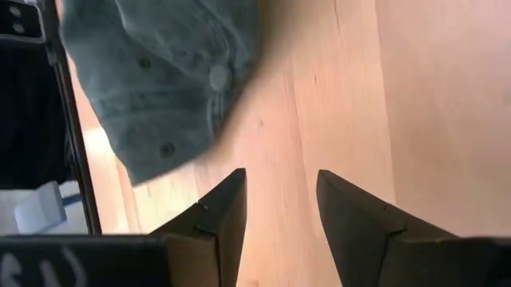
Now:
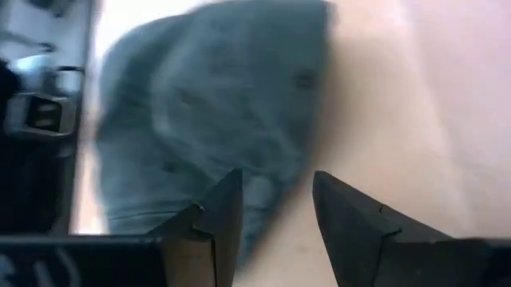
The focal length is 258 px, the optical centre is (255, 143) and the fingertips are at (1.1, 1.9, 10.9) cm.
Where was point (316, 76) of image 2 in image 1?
out of view
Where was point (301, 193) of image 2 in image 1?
[256, 78]
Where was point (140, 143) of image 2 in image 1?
[109, 40]
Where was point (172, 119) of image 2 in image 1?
[130, 16]
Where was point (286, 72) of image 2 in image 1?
out of view
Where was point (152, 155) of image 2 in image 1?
[124, 52]
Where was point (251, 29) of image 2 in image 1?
out of view
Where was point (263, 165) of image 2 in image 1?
[218, 53]
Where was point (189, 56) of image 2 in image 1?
out of view
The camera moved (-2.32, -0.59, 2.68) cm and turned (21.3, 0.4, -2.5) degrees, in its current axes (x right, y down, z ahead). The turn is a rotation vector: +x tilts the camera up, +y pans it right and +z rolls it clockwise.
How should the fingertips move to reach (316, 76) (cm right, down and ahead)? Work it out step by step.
Same point in image 1: out of view, so can't triangulate
Estimated depth ~ 13.3 cm
Right of the camera = (x - centre x) * depth / focal length = (316 - 255) * 13.3 / 258 = 3.1 cm
Down from the camera = (y - centre y) * depth / focal length = (76 - 143) * 13.3 / 258 = -3.5 cm
From the fingertips = (right, down, depth) - fingertips = (3.1, -3.5, 13.3) - (1.1, 1.9, 10.9) = (2.0, -5.4, 2.4) cm
Between the fingers? no
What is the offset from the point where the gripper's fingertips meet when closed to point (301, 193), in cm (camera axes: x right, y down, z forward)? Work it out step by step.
Same point in image 1: (256, 78)
Lens distortion: small
Without the rotation = (256, 78) rotated by (-21.3, -0.4, 2.5) degrees = (255, 175)
Parallax in x = 255 - 301 = -46 px
Pixels from centre = 255 - 255 = 0 px
Depth = (focal length * move right - pixels from centre * move ahead) / parallax = (258 * (-2.32) - 0 * 2.68) / (-46) = (-598.56 - 0) / (-46) = -598.56 / (-46) = 13.0 cm
Right of the camera = (x - centre x) * depth / focal length = (301 - 255) * 13.0 / 258 = 2.3 cm
Down from the camera = (y - centre y) * depth / focal length = (193 - 143) * 13.0 / 258 = 2.5 cm
From the fingertips = (right, down, depth) - fingertips = (2.3, 2.5, 13.0) - (1.1, 1.9, 10.9) = (1.2, 0.6, 2.1) cm
Between the fingers? no
